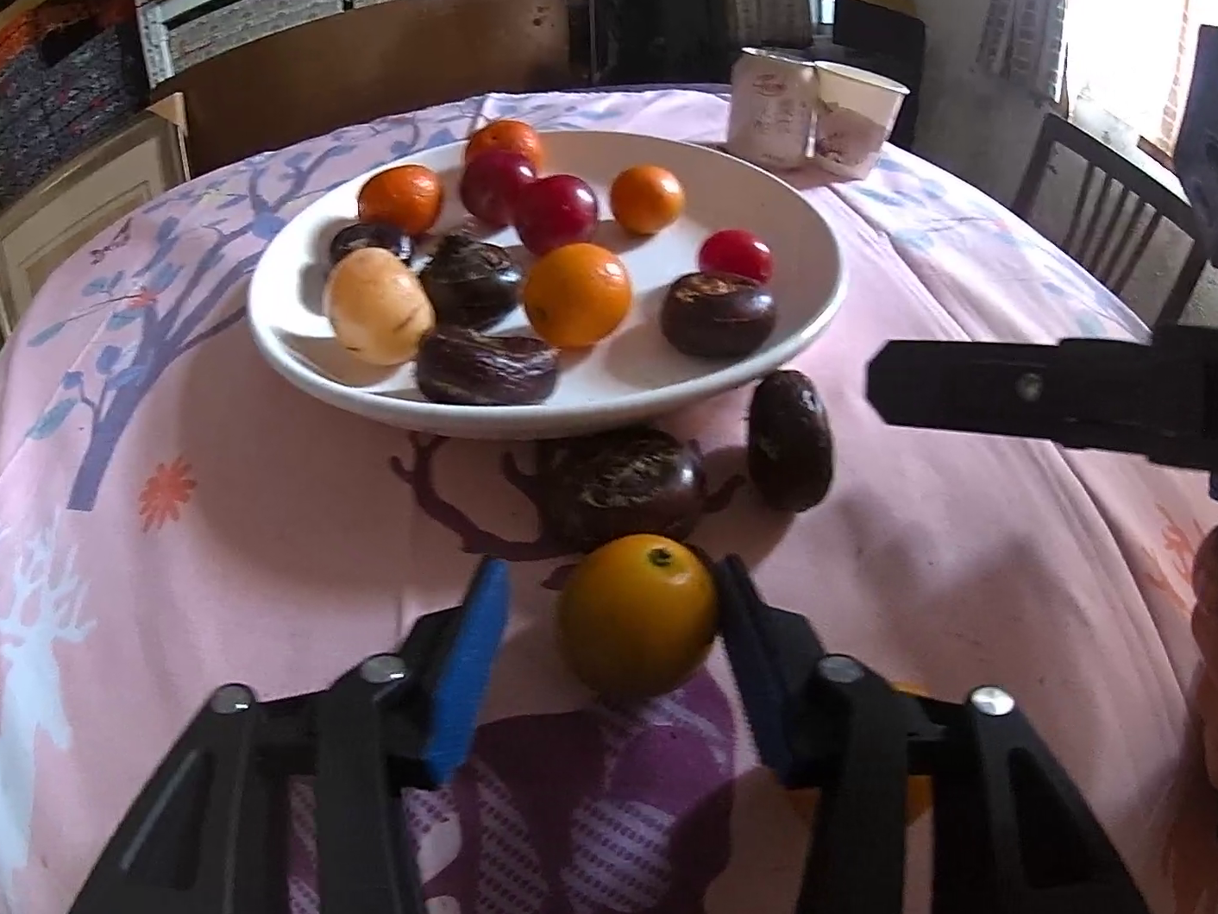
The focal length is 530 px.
open gripper how much for the orange seen at (638, 608)? (Unit: millimetres) Answer in JSON. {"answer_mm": 33}
What's the distance to the paper cup seen at (858, 105) from the camera position? (Unit: millimetres) Answer in JSON. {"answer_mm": 298}
Is the small red tomato seen at (734, 253) nearer to the camera than the orange seen at (638, 608), or the other way round? Answer in JSON. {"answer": "orange"}
The white plate seen at (729, 191) is how far from the paper cup seen at (858, 105)? (Unit: millimetres) Answer in JSON. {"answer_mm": 160}
